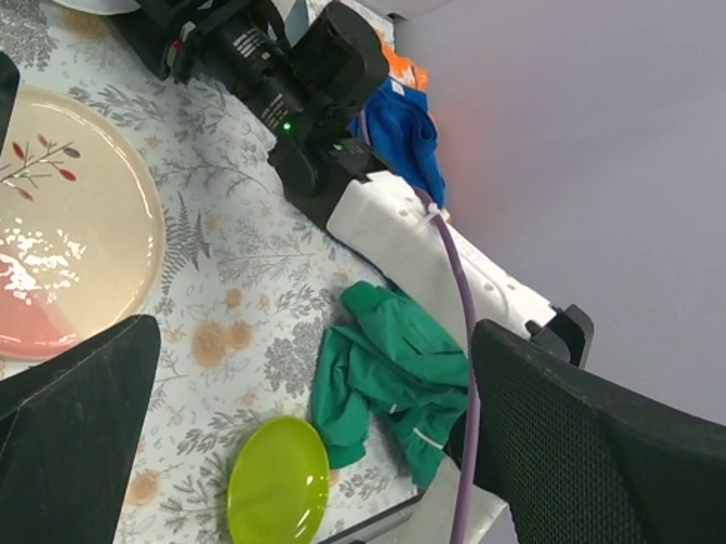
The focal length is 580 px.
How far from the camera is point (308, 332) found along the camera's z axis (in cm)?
68.4

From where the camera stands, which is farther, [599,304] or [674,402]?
[599,304]

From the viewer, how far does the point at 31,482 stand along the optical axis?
0.272 ft

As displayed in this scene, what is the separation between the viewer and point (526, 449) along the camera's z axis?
0.372 feet

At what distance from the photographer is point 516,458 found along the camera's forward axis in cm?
11.9

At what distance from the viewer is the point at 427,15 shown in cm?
92.7

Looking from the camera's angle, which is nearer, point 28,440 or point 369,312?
point 28,440

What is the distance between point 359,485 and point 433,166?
0.409 metres

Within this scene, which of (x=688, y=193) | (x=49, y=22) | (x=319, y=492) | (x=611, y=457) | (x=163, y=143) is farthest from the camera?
(x=688, y=193)

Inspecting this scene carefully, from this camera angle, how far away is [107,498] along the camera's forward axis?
0.114 m

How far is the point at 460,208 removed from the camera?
88.0 cm

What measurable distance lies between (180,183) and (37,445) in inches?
19.43

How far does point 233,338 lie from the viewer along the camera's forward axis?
1.932 feet

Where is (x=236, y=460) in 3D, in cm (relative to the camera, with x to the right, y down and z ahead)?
(-12.4, 18.3, 55.9)

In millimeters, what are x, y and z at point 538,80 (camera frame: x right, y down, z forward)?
(242, -265, 818)

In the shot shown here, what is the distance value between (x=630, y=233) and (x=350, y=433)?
0.423 meters

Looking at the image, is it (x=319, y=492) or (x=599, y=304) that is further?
(x=599, y=304)

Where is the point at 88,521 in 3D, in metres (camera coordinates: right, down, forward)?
(-0.051, 0.046, 0.104)

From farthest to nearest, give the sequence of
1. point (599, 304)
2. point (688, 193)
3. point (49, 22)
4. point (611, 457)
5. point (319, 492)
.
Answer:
point (599, 304)
point (688, 193)
point (319, 492)
point (49, 22)
point (611, 457)

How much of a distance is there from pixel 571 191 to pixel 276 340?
1.435 feet

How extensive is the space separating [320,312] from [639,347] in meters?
0.390

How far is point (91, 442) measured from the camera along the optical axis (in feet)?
0.345

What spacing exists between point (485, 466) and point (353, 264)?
0.383 meters
